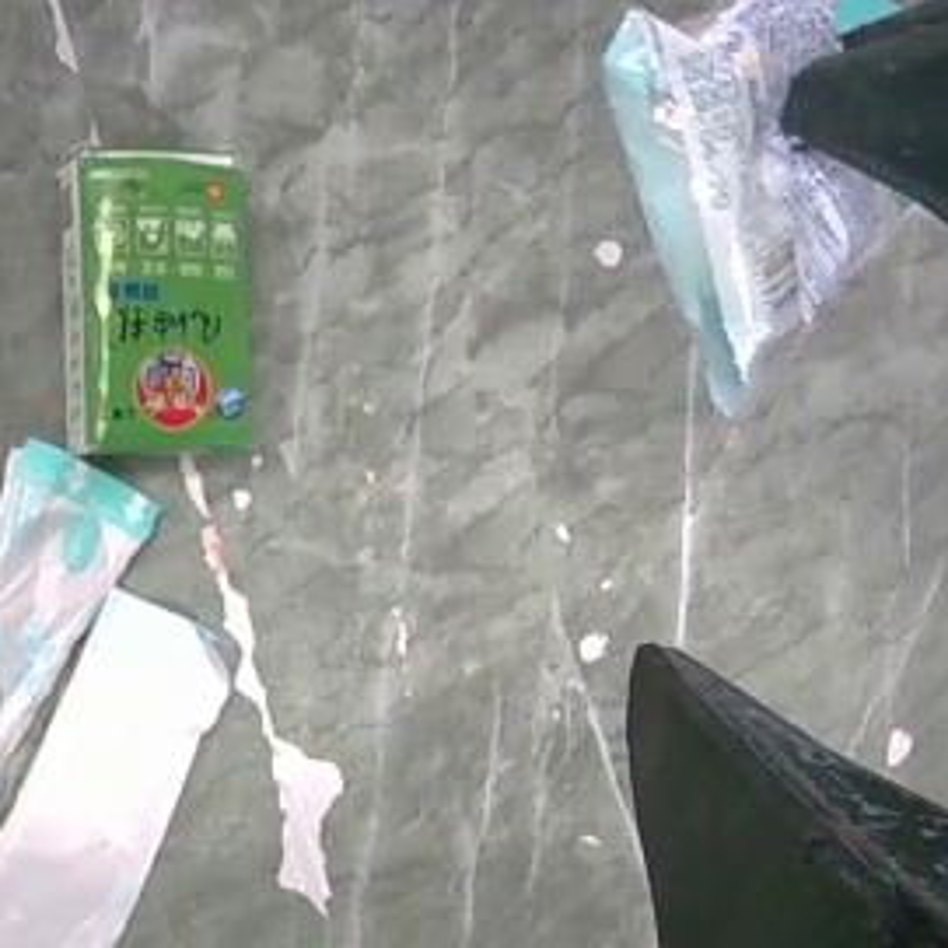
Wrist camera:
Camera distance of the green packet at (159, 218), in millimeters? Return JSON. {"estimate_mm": 260}
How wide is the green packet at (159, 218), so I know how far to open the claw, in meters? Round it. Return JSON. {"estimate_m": 0.03}
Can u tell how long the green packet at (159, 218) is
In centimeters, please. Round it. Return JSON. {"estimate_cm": 6}
